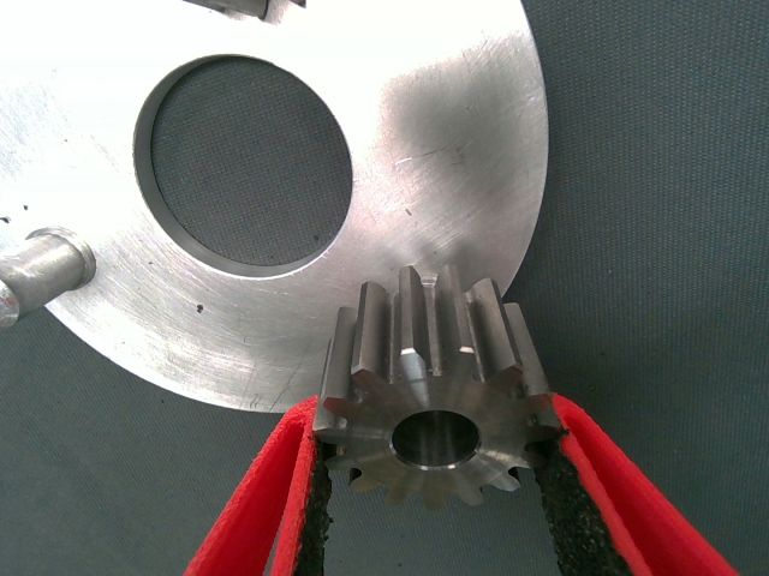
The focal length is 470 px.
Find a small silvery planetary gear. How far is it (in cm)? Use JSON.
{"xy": [434, 407], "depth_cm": 7.6}
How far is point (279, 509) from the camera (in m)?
0.076
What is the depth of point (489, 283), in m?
0.092
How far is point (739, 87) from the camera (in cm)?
9.9
